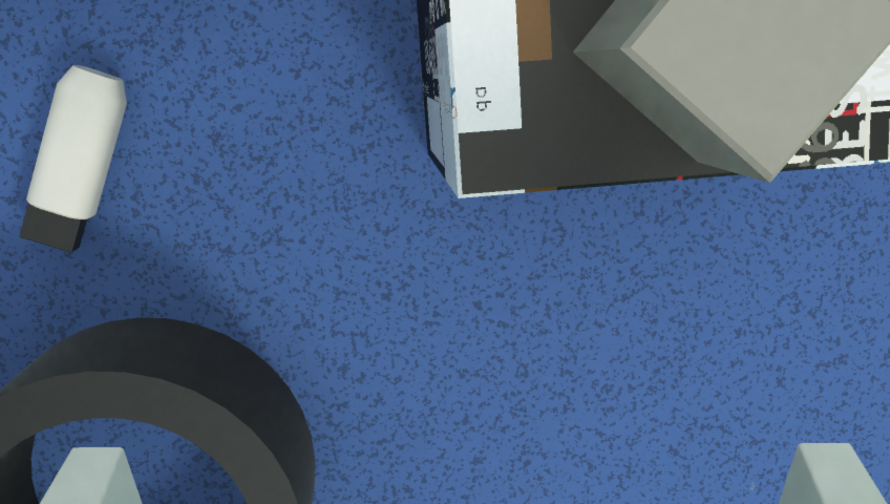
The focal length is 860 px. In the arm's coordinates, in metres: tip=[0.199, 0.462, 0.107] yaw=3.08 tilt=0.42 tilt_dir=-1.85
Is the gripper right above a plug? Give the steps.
Plug: pixel (73, 156)
Where the gripper would land: (412, 268)
Error right in the picture ≈ -0.093 m
Error up in the picture ≈ 0.037 m
Picture right, in the arm's axes = (cos(yaw), sin(yaw)) = (cos(3.08), sin(3.08)) = (-0.998, 0.062)
Picture up, in the arm's axes = (-sin(yaw), cos(yaw)) = (-0.062, -0.998)
Move = error right * picture right + error up * picture up = -0.093 * (-0.998, 0.062) + 0.037 * (-0.062, -0.998) = (0.091, -0.043) m
New position = tip + move = (0.199, 0.462) + (0.091, -0.043) = (0.290, 0.419) m
Distance to move = sqrt(0.091^2 + (-0.043)^2) = 0.101 m
Lined up (within 0.02 m)? 0.101 >= 0.02, so no
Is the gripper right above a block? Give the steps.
Block: pixel (737, 70)
Where the gripper would land: (412, 268)
Error right in the picture ≈ 0.046 m
Error up in the picture ≈ 0.060 m
Picture right, in the arm's axes = (cos(yaw), sin(yaw)) = (cos(3.08), sin(3.08)) = (-0.998, 0.062)
Picture up, in the arm's axes = (-sin(yaw), cos(yaw)) = (-0.062, -0.998)
Move = error right * picture right + error up * picture up = 0.046 * (-0.998, 0.062) + 0.060 * (-0.062, -0.998) = (-0.050, -0.057) m
New position = tip + move = (0.199, 0.462) + (-0.050, -0.057) = (0.149, 0.405) m
Distance to move = sqrt((-0.050)^2 + (-0.057)^2) = 0.076 m
Lined up (within 0.02 m)? 0.076 >= 0.02, so no
